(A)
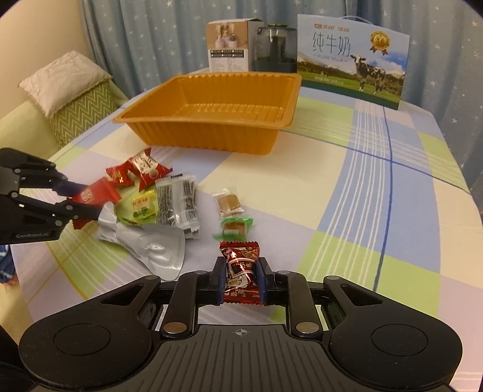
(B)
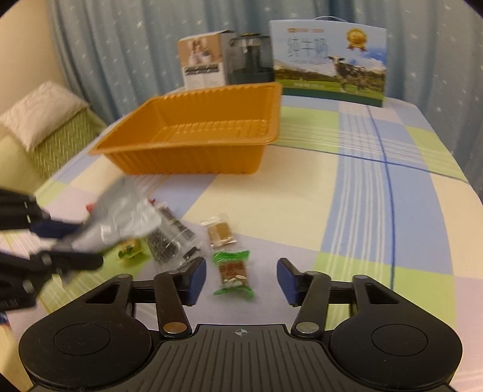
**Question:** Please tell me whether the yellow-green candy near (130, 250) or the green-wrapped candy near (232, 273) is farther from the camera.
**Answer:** The yellow-green candy.

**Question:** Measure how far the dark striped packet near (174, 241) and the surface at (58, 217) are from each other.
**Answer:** Around 0.250 m.

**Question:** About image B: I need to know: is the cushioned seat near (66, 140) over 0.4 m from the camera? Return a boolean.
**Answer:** True

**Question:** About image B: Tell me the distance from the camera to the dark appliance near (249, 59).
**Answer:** Around 0.474 m.

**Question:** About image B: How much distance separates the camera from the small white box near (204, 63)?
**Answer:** Around 0.526 m.

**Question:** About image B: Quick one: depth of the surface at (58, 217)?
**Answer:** Around 0.277 m.

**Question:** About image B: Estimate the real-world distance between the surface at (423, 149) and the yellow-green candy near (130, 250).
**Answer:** Around 0.456 m.

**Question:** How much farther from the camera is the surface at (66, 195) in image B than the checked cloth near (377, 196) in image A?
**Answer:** 0.083 m.

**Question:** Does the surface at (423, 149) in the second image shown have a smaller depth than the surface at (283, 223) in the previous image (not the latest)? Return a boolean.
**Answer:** False

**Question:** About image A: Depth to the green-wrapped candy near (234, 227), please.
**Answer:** Around 0.208 m.

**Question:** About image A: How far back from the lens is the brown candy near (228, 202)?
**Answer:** Around 0.230 m.

